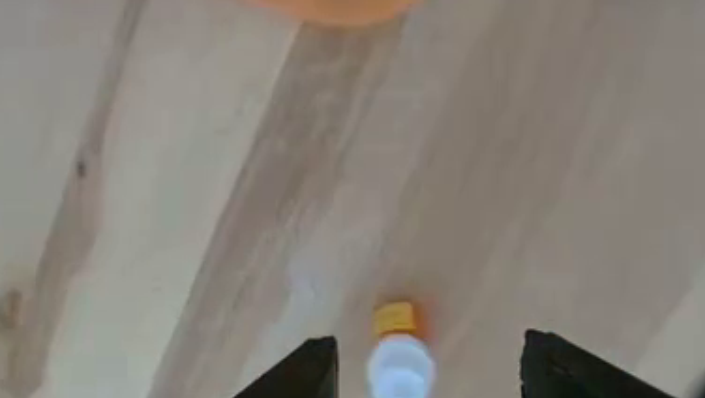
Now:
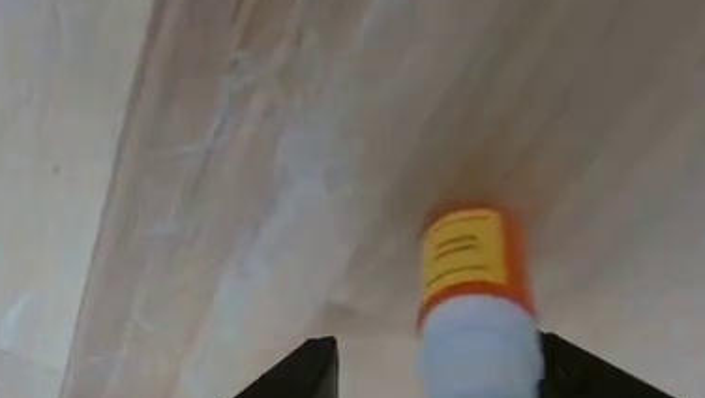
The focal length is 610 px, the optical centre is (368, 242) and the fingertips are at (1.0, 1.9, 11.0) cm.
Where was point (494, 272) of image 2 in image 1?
[406, 328]
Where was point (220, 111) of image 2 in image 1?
[258, 250]
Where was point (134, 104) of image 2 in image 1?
[213, 244]
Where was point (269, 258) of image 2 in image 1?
[278, 341]
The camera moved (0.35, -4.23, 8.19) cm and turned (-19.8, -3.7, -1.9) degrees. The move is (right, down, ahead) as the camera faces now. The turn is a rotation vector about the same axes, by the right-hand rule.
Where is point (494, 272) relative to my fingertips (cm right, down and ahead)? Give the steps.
In image 1: (406, 328)
Lens distortion: small
With the camera's turn undone = (406, 328) rotated by (19.8, 3.7, 1.9) degrees = (447, 117)
Shift in y = 117 - 272 = -155 px
Pixels from centre = 117 - 242 = -125 px
Depth = (focal length * move down - pixels from centre * move ahead) / shift = (610 * (-4.23) - (-125) * 8.19) / (-155) = (-2580.3 - (-1023.75)) / (-155) = -1556.55 / (-155) = 10.0 cm
Right of the camera = (x - centre x) * depth / focal length = (494 - 368) * 10.0 / 610 = 2.1 cm
Down from the camera = (y - centre y) * depth / focal length = (272 - 242) * 10.0 / 610 = 0.5 cm
From the fingertips = (right, down, depth) - fingertips = (2.1, 0.5, 10.0) - (1.0, 1.9, 11.0) = (1.1, -1.4, -1.0) cm
Between the fingers? maybe
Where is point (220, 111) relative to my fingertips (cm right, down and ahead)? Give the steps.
In image 1: (258, 250)
Lens distortion: small
With the camera's turn undone = (258, 250) rotated by (19.8, 3.7, 1.9) degrees = (297, 29)
Shift in y = 29 - 111 = -82 px
Pixels from centre = 29 - 242 = -213 px
Depth = (focal length * move down - pixels from centre * move ahead) / shift = (610 * (-4.23) - (-213) * 8.19) / (-82) = (-2580.3 - (-1744.47)) / (-82) = -835.83 / (-82) = 10.2 cm
Right of the camera = (x - centre x) * depth / focal length = (220 - 368) * 10.2 / 610 = -2.5 cm
Down from the camera = (y - centre y) * depth / focal length = (111 - 242) * 10.2 / 610 = -2.2 cm
From the fingertips = (right, down, depth) - fingertips = (-2.5, -2.2, 10.2) - (1.0, 1.9, 11.0) = (-3.5, -4.1, -0.8) cm
Between the fingers? no
